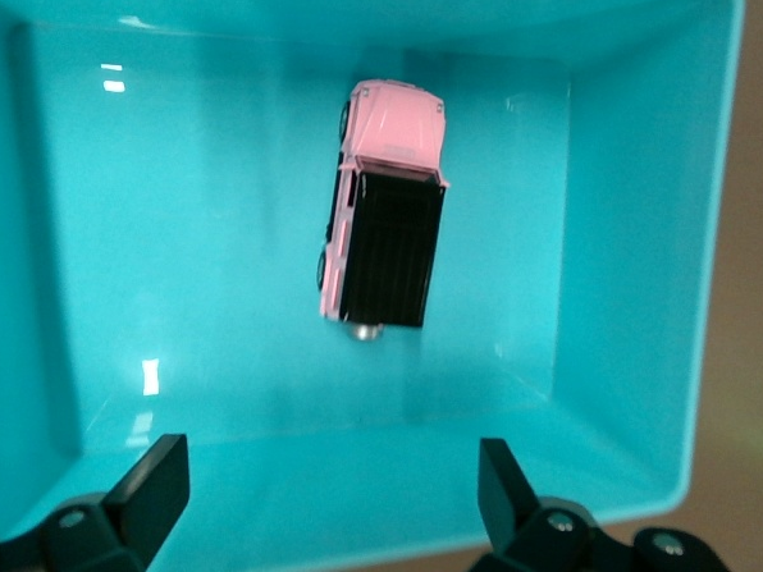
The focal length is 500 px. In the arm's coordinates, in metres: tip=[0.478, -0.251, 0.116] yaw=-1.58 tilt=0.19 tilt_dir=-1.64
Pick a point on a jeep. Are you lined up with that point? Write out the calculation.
Jeep: pixel (383, 220)
Going straight down, the gripper lands at: (309, 346)
Offset right in the image ≈ 0.034 m
Offset up in the image ≈ 0.071 m
Image right, in the arm's axes = (cos(yaw), sin(yaw)) = (cos(-1.58), sin(-1.58)) = (-0.009, -1.000)
Image up, in the arm's axes = (-sin(yaw), cos(yaw)) = (1.000, -0.009)
Move = offset right × image right + offset up × image up = 0.034 × (-0.009, -1.000) + 0.071 × (1.000, -0.009) = (0.071, -0.035) m
Target = tip + move = (0.478, -0.251) + (0.071, -0.035) = (0.549, -0.286) m
Length of the move = √(0.071² + (-0.035)²) = 0.079 m
Lined up (within 0.02 m)? 0.079 ≥ 0.02, so no
